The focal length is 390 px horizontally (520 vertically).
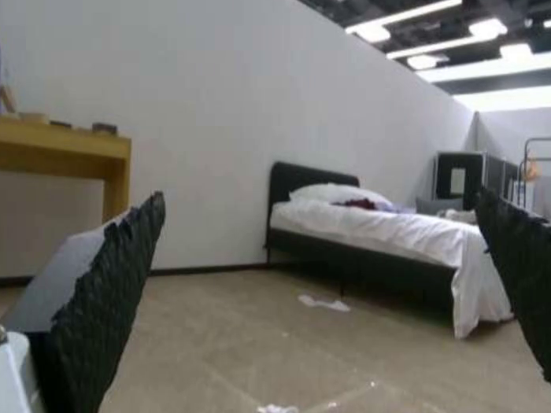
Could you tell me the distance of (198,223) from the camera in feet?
10.93

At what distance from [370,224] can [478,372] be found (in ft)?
3.98

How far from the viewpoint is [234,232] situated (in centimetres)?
357.7

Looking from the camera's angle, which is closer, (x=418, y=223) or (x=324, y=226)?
(x=418, y=223)

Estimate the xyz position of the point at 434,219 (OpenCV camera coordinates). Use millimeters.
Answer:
(1105, 64, 2611)

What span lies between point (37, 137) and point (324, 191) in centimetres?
238.0

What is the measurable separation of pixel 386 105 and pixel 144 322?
3.97m

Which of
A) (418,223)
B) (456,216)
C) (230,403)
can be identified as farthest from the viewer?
(456,216)

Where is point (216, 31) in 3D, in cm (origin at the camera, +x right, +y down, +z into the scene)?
(-51.2, -114.3, 334.5)

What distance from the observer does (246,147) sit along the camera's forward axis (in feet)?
11.90

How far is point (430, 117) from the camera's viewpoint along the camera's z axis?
19.202ft

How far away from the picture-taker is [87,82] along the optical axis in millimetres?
2720

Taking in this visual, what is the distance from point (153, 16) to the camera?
2983 millimetres

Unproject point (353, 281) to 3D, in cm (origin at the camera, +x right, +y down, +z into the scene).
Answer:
(75.4, 53.3, 363.8)

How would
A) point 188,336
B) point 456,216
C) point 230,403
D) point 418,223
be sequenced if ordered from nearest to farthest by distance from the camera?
point 230,403 → point 188,336 → point 418,223 → point 456,216

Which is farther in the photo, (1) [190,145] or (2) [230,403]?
(1) [190,145]

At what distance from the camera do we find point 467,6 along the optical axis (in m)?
7.17

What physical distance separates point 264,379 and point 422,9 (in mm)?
7310

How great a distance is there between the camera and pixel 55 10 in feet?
8.41

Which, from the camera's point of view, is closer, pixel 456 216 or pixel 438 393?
pixel 438 393

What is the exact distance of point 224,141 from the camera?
3.46m

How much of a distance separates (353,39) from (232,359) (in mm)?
3622

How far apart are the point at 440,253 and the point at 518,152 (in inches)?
194.52
